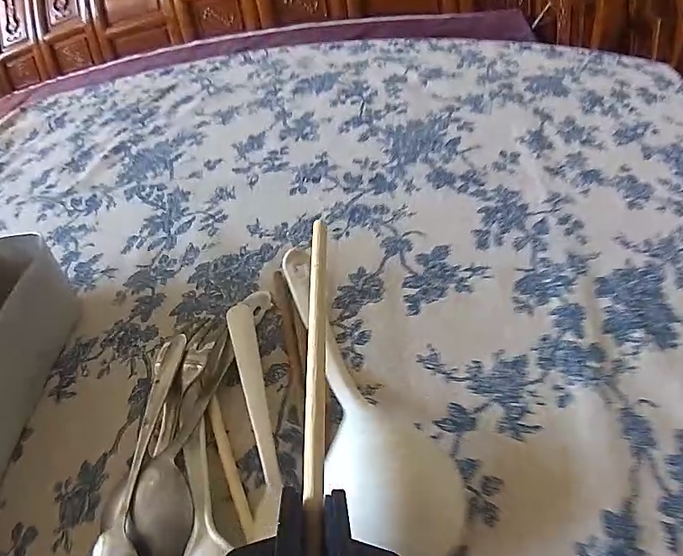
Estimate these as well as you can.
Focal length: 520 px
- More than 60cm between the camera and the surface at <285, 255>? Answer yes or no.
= No.
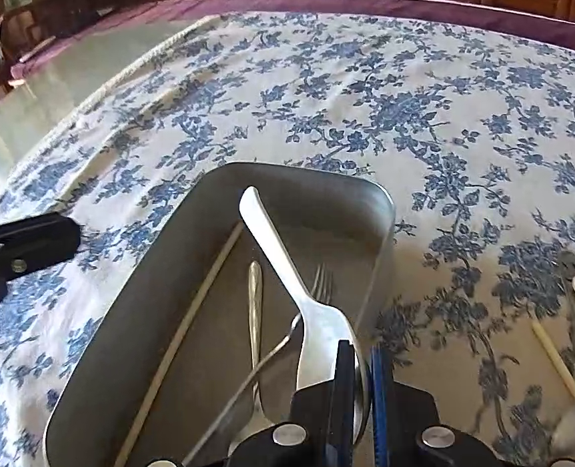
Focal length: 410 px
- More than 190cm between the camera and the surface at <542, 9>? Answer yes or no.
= No.
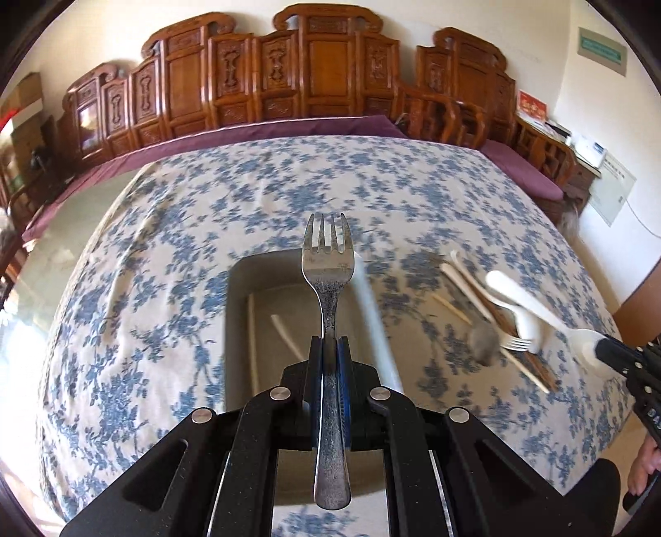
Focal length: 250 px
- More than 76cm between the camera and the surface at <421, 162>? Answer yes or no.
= No.
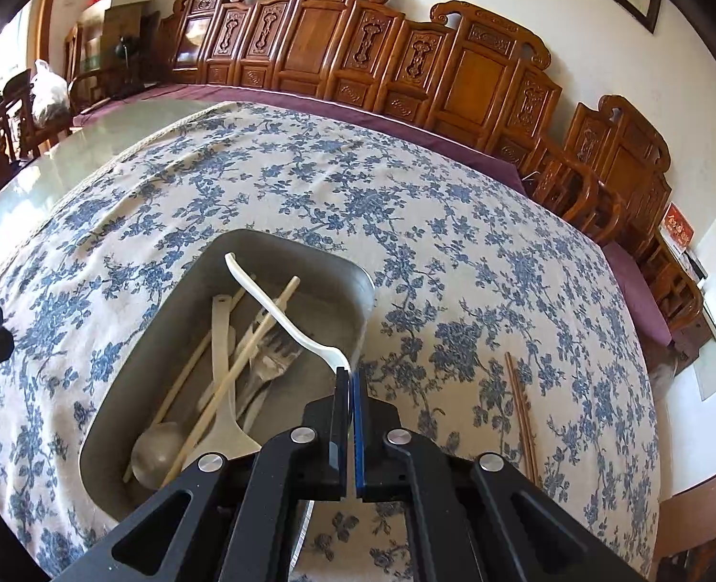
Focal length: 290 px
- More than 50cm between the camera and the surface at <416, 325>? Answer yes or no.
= No.
